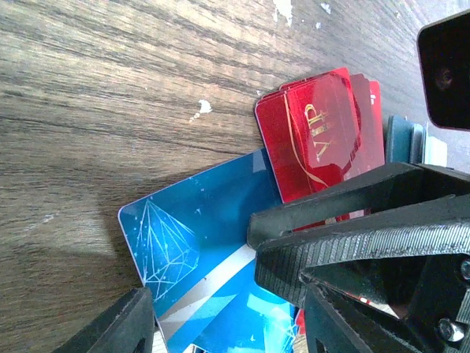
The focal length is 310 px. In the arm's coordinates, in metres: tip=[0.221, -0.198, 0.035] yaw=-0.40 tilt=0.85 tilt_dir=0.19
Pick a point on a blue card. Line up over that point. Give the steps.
Blue card: at (185, 230)
Where the gripper would land: (185, 287)
Offset right in the image ≈ 0.001 m
Offset up in the image ≈ 0.021 m
Image right, in the arm's axes = (cos(yaw), sin(yaw)) = (cos(-0.40), sin(-0.40)) = (0.921, -0.389)
Image up, in the arm's axes = (-sin(yaw), cos(yaw)) = (0.389, 0.921)
Move = offset right · image right + offset up · image up = 0.001 · (0.921, -0.389) + 0.021 · (0.389, 0.921) = (0.009, 0.019) m
New position = tip + move = (0.221, -0.198) + (0.009, 0.019) = (0.230, -0.179) m
Length of the move = √(0.009² + 0.019²) = 0.021 m
Lined up to begin with (within 0.02 m)? 0.021 ≥ 0.02, so no
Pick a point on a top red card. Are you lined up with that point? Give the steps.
Top red card: at (307, 122)
Where the gripper would land: (185, 287)
Offset right in the image ≈ 0.071 m
Offset up in the image ≈ 0.069 m
Image right, in the arm's axes = (cos(yaw), sin(yaw)) = (cos(-0.40), sin(-0.40)) = (0.921, -0.389)
Image up, in the arm's axes = (-sin(yaw), cos(yaw)) = (0.389, 0.921)
Move = offset right · image right + offset up · image up = 0.071 · (0.921, -0.389) + 0.069 · (0.389, 0.921) = (0.092, 0.036) m
New position = tip + move = (0.221, -0.198) + (0.092, 0.036) = (0.313, -0.162) m
Length of the move = √(0.092² + 0.036²) = 0.099 m
Lined up (within 0.02 m)? 0.099 ≥ 0.02, so no
